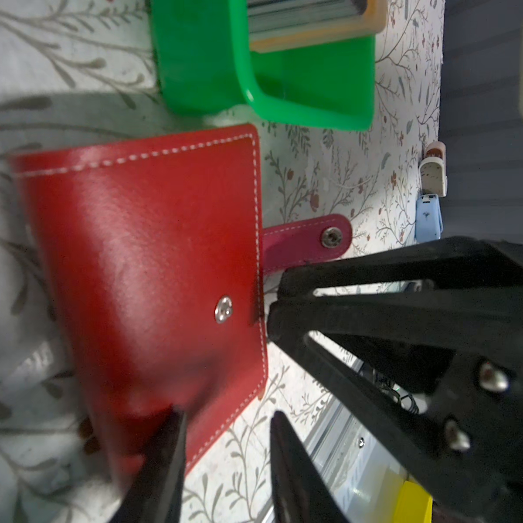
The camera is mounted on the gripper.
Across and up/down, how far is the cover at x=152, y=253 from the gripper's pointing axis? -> left by 0.7 in, then up by 2.2 in
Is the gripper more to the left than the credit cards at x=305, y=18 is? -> yes
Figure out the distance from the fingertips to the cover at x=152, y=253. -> 2.3 in
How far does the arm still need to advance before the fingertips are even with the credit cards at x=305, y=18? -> 2.4 in
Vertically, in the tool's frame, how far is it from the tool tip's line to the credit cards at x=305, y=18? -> up by 4.4 in
